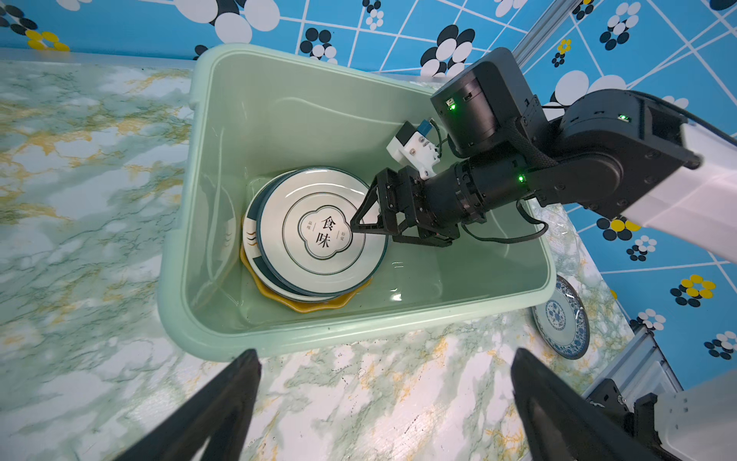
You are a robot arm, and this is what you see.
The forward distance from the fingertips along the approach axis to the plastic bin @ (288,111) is 257 mm.
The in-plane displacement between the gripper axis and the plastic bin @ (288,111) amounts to 108 mm to the left and 56 mm up.
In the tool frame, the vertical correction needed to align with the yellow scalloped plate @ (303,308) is 164 mm down.
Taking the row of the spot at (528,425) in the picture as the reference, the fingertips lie above it.
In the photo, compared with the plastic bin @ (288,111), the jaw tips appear lower.
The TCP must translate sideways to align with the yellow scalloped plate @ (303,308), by 101 mm to the left.
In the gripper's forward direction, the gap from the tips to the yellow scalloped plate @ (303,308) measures 188 mm.
